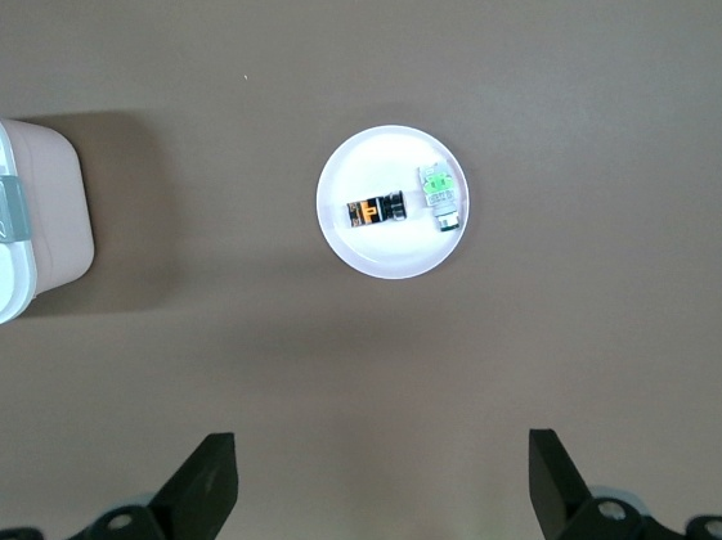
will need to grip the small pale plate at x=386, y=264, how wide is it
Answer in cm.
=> about 18.6 cm
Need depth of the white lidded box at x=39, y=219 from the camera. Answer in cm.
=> about 53.2 cm
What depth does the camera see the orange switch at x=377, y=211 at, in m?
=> about 0.584 m
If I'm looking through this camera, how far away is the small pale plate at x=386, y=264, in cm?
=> about 62.4 cm
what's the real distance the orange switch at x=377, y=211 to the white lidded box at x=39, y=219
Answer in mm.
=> about 366 mm
